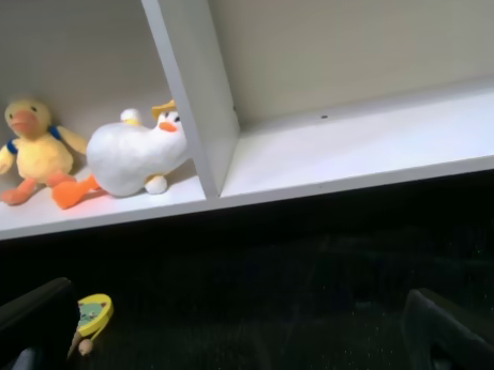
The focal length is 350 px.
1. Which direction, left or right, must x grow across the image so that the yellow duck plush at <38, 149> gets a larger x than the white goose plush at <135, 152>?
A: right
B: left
B
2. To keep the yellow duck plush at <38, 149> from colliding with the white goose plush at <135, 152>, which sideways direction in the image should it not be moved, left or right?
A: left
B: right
B
